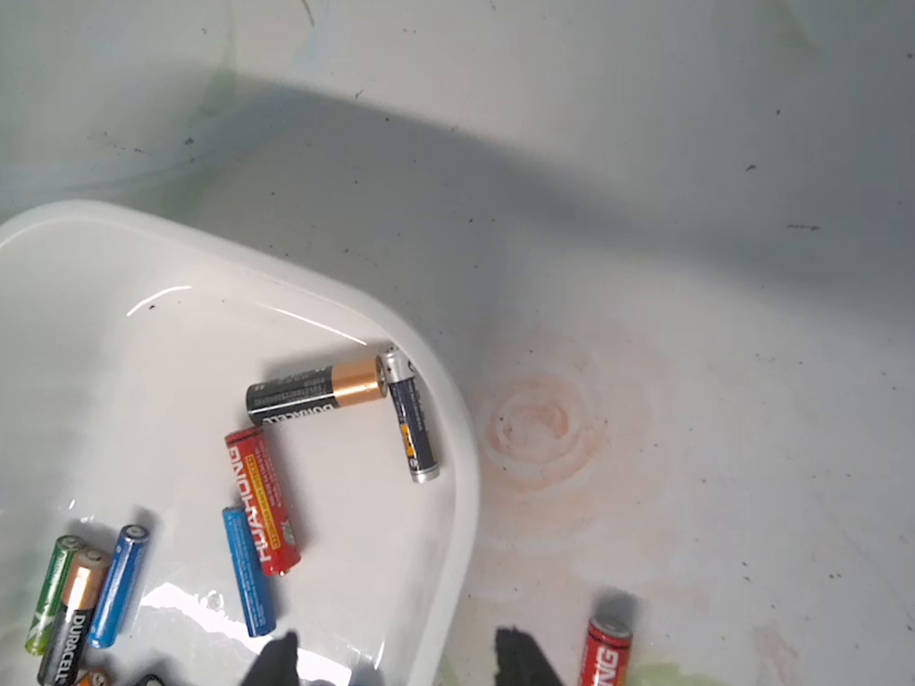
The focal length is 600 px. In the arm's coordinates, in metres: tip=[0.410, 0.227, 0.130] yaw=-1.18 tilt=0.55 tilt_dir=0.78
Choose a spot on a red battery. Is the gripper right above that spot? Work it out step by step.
Red battery: at (605, 677)
Where the gripper would land: (454, 479)
Offset right in the image ~ 0.048 m
Offset up in the image ~ -0.052 m
Image right, in the arm's axes = (cos(yaw), sin(yaw)) = (cos(-1.18), sin(-1.18)) = (0.381, -0.925)
Image up, in the arm's axes = (-sin(yaw), cos(yaw)) = (0.925, 0.381)
Move = offset right * image right + offset up * image up = 0.048 * (0.381, -0.925) + (-0.052) * (0.925, 0.381) = (-0.030, -0.064) m
Goal = tip + move = (0.410, 0.227) + (-0.030, -0.064) = (0.380, 0.163) m
Length of the move = sqrt((-0.030)**2 + (-0.064)**2) = 0.071 m
Lined up (within 0.02 m)? 0.071 >= 0.02, so no
